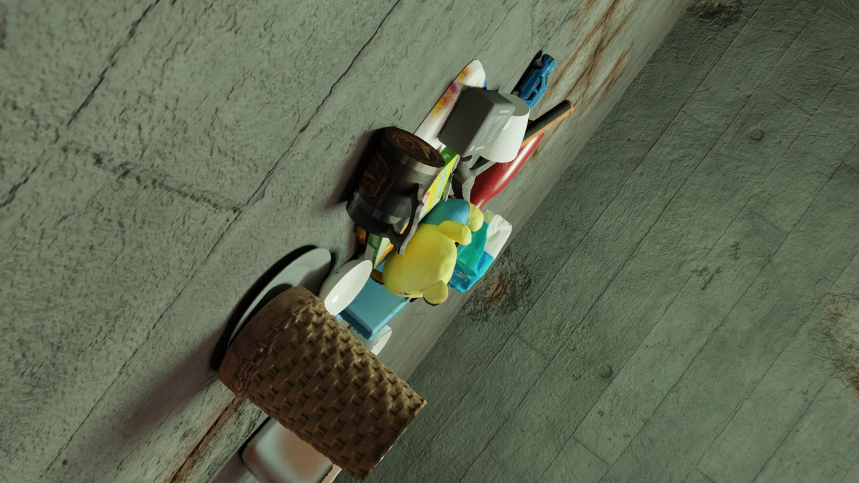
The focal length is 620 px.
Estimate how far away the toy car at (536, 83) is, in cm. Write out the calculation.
Edges: (552, 56), (523, 100)
True span ≈ 9.5 cm
Span in the image = √((552 - 523)² + (100 - 56)²) = 53 px
Distance from the camera = focal length · true span / span in the image = 620 · 9.5 / 53 = 111.1 cm
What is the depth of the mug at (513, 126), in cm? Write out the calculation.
Edges: (518, 97), (494, 163)
True span ≈ 11.8 cm
Span in the image = √((518 - 494)² + (163 - 97)²) = 70 px
Distance from the camera = focal length · true span / span in the image = 620 · 11.8 / 70 = 104.5 cm
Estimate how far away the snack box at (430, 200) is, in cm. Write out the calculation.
Edges: (458, 155), (369, 259)
True span ≈ 19.9 cm
Span in the image = √((458 - 369)² + (259 - 155)²) = 137 px
Distance from the camera = focal length · true span / span in the image = 620 · 19.9 / 137 = 90.1 cm
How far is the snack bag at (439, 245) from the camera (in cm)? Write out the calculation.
Edges: (457, 199), (411, 298)
True span ≈ 21.3 cm
Span in the image = √((457 - 411)² + (298 - 199)²) = 109 px
Distance from the camera = focal length · true span / span in the image = 620 · 21.3 / 109 = 121.2 cm
